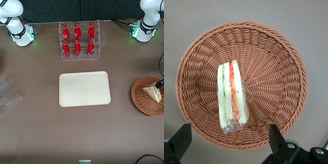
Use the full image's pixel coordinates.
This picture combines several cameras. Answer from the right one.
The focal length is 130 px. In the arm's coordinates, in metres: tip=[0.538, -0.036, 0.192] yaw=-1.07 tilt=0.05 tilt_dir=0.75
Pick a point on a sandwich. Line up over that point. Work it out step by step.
Sandwich: pixel (231, 95)
Going straight down, the gripper lands at: (234, 107)
Error right in the picture ≈ -0.007 m
Error up in the picture ≈ 0.018 m
Picture right, in the arm's axes = (cos(yaw), sin(yaw)) = (cos(-1.07), sin(-1.07)) = (0.480, -0.877)
Picture up, in the arm's axes = (-sin(yaw), cos(yaw)) = (0.877, 0.480)
Move = error right × picture right + error up × picture up = -0.007 × (0.480, -0.877) + 0.018 × (0.877, 0.480) = (0.012, 0.015) m
Target = tip + move = (0.538, -0.036) + (0.012, 0.015) = (0.550, -0.021) m
Length of the move = √(0.012² + 0.015²) = 0.019 m
Lined up already (within 0.02 m)? 0.019 < 0.02, so yes
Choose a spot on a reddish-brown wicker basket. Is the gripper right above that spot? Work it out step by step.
Reddish-brown wicker basket: pixel (274, 68)
Going straight down, the gripper lands at: (234, 107)
Error right in the picture ≈ 0.094 m
Error up in the picture ≈ 0.069 m
Picture right, in the arm's axes = (cos(yaw), sin(yaw)) = (cos(-1.07), sin(-1.07)) = (0.480, -0.877)
Picture up, in the arm's axes = (-sin(yaw), cos(yaw)) = (0.877, 0.480)
Move = error right × picture right + error up × picture up = 0.094 × (0.480, -0.877) + 0.069 × (0.877, 0.480) = (0.106, -0.049) m
Target = tip + move = (0.538, -0.036) + (0.106, -0.049) = (0.644, -0.085) m
Length of the move = √(0.106² + (-0.049)²) = 0.117 m
Lined up (within 0.02 m)? 0.117 ≥ 0.02, so no
